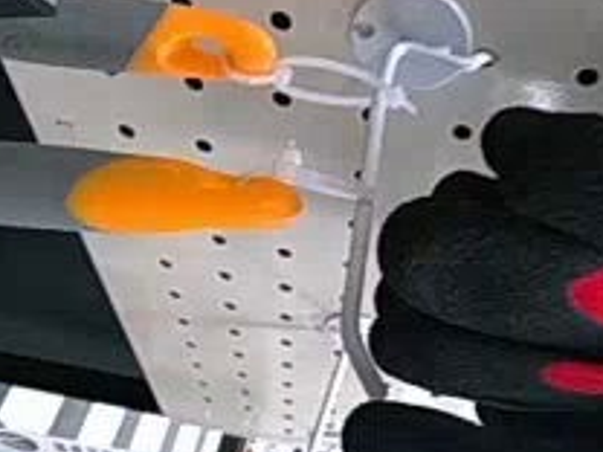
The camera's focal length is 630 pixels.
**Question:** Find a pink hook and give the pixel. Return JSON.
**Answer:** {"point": null}

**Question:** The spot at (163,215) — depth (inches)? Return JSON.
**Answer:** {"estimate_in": 5}

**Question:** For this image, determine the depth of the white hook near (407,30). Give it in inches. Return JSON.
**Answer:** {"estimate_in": 7}

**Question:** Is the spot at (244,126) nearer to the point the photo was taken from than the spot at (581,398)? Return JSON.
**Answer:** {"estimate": false}

